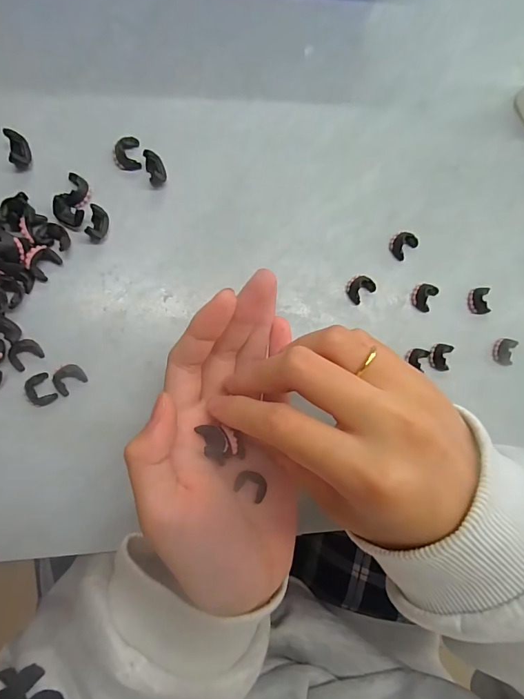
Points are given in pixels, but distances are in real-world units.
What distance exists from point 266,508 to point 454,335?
0.157 meters

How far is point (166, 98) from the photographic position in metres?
0.233

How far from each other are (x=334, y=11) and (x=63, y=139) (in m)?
0.178

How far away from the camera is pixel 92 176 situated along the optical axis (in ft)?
0.714

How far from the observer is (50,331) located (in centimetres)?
20.6

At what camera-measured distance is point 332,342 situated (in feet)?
0.531

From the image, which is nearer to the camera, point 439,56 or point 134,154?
point 134,154

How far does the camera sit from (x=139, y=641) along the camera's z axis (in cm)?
19.0

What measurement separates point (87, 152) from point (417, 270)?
0.643 ft

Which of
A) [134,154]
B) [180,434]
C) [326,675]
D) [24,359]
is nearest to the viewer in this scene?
[180,434]

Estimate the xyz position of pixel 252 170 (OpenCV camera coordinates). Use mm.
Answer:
(-6, -99, 238)

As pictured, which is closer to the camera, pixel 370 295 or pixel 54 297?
pixel 54 297

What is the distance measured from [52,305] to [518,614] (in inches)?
9.99

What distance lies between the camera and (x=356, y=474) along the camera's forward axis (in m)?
0.141

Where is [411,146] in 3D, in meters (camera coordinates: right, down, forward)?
(0.089, -0.120, 0.262)

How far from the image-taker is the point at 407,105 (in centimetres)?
26.4

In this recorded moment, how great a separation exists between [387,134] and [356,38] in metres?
0.061

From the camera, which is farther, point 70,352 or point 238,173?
point 238,173

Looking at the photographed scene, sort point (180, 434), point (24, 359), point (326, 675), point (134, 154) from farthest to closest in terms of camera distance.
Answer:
point (326, 675) → point (134, 154) → point (24, 359) → point (180, 434)

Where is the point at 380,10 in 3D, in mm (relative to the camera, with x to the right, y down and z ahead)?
(70, -203, 270)

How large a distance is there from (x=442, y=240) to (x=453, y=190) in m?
0.033

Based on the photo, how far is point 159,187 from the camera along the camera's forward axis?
0.227 meters

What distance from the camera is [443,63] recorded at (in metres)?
0.272
